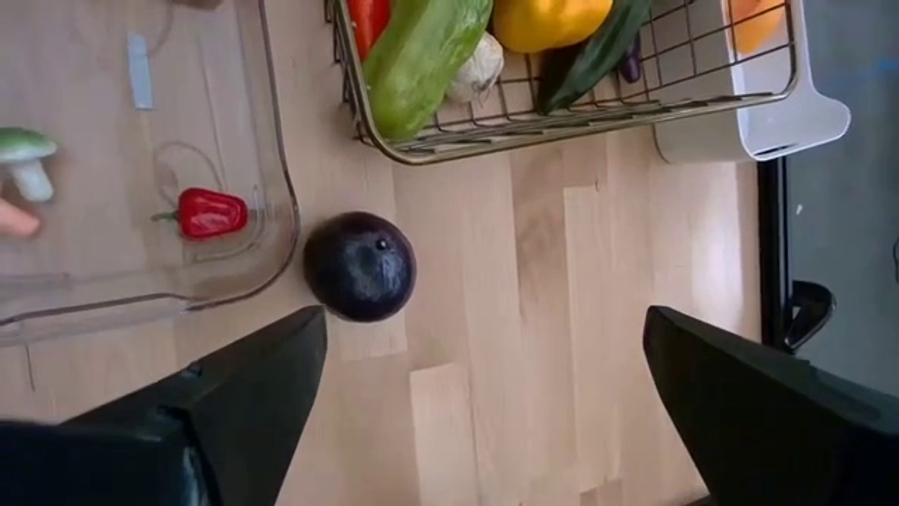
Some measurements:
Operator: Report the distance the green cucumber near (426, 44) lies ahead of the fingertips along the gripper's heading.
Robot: 0.171 m
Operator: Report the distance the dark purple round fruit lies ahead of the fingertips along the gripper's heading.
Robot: 0.143 m
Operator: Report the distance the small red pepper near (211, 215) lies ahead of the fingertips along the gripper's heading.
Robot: 0.143 m
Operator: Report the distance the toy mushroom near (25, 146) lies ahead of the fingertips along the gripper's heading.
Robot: 0.122 m
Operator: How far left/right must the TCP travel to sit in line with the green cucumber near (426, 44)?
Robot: 0.022 m left
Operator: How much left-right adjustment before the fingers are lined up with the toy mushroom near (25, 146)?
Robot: 0.210 m left
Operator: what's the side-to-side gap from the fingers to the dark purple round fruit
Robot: 0.061 m left
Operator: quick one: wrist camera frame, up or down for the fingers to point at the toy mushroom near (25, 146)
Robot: up
